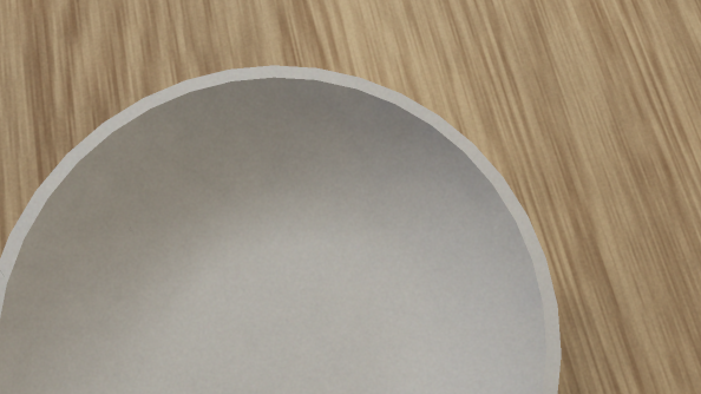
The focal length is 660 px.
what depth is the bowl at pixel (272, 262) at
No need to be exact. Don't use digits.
Sixteen centimetres

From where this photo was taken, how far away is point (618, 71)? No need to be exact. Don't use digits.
Nineteen centimetres

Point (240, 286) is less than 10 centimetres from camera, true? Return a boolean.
False

